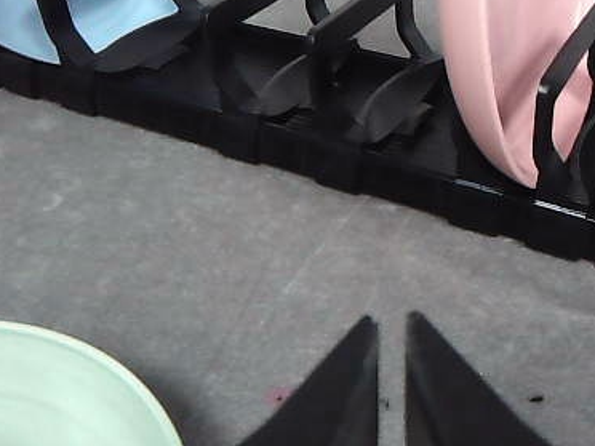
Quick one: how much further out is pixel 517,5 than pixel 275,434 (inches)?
9.6in.

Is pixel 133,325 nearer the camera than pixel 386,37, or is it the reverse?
Pixel 133,325.

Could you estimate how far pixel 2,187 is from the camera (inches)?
14.8in.

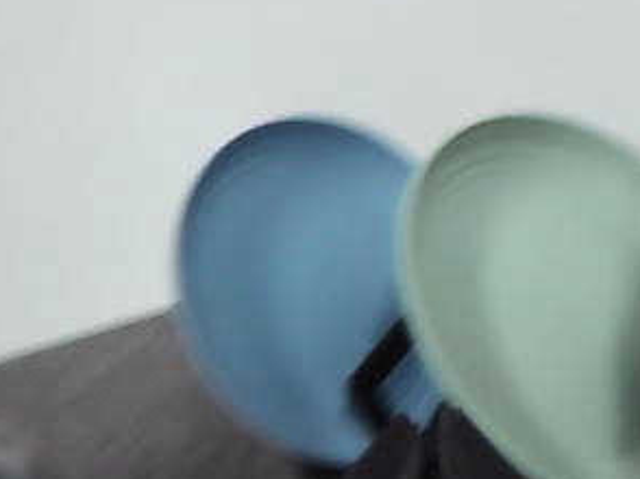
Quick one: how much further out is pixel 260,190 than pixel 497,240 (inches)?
3.2in.

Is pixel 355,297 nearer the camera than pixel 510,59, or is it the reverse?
Pixel 355,297.

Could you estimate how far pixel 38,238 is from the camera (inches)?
35.0in.

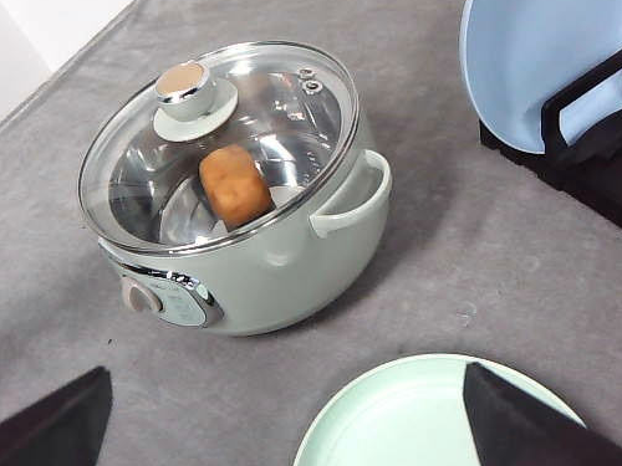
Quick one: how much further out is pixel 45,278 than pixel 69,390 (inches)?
19.8in.

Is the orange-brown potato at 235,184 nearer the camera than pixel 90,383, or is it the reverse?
Pixel 90,383.

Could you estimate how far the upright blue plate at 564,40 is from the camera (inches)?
19.2in.

